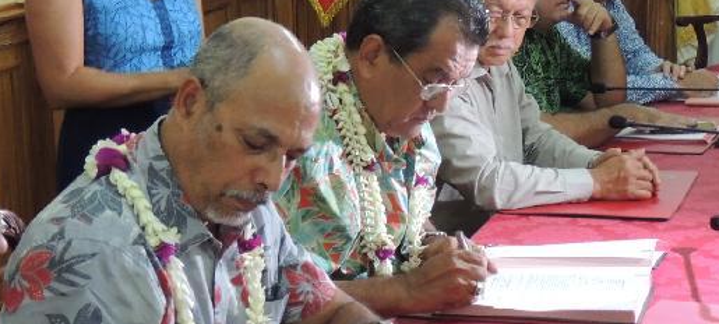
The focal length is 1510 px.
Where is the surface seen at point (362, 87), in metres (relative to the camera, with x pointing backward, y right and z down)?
(-2.45, 0.00, -0.12)

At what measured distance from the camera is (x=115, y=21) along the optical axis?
3.34 m

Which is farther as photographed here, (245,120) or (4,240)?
(245,120)

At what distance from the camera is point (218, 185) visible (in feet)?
5.84

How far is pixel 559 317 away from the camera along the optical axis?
2.20 meters

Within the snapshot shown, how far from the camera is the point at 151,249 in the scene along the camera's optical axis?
1734 millimetres

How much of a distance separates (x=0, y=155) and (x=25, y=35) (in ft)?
1.04

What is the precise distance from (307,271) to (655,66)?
2535mm

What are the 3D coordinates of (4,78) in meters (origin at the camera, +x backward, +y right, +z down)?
(-3.83, -0.91, -0.21)

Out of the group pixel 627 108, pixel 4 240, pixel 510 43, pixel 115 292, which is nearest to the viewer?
pixel 4 240

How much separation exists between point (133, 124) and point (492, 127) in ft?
2.63

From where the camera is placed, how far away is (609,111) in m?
3.72

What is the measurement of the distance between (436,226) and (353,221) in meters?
0.82

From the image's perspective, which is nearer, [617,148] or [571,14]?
[617,148]

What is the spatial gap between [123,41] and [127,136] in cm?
154

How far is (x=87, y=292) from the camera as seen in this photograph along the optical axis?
1.67 meters

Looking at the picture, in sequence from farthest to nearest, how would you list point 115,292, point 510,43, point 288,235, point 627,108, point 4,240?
1. point 627,108
2. point 510,43
3. point 288,235
4. point 115,292
5. point 4,240

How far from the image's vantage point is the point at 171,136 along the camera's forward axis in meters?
1.80

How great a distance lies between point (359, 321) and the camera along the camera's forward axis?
6.63 feet

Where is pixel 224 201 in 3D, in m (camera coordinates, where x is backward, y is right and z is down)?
(-1.79, -0.16, 0.05)

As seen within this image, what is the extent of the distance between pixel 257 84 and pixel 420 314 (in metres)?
0.63

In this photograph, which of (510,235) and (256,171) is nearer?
(256,171)

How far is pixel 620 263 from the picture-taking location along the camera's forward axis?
2.46m
